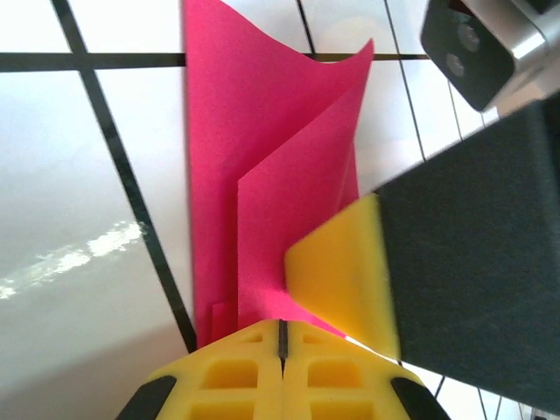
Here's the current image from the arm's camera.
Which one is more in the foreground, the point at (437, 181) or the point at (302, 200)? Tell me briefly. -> The point at (437, 181), by the look of it.
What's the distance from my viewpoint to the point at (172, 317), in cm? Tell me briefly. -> Maybe 9.1 cm.
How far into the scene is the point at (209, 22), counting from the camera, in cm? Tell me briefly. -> 10.9 cm.
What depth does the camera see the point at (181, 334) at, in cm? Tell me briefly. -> About 9.2 cm from the camera.
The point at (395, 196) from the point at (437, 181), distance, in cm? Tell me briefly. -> Just about 0.9 cm.
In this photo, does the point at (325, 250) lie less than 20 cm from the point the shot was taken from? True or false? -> True.
